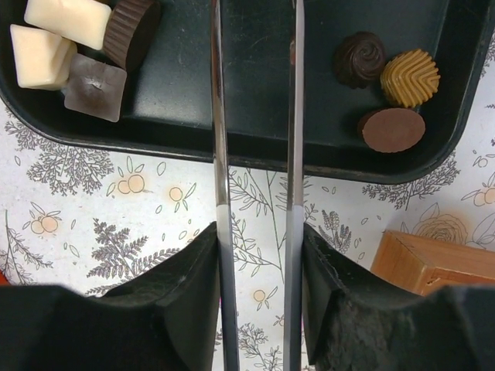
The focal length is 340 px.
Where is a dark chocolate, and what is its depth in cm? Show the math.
Position in the image: (360, 58)
Edges: (359, 32), (359, 87)
Apparent size = 87 - 32 = 55 px
Real size ≈ 2.8 cm
Distance from the camera = focal length * real size / apparent size = 340 * 2.8 / 55 = 17.3 cm
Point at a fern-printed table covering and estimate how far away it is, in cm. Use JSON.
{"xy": [77, 214], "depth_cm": 20.1}
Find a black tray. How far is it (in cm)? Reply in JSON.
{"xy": [162, 127], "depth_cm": 18.5}
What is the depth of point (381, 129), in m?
0.182
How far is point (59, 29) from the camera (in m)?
0.157
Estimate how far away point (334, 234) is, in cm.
21.7
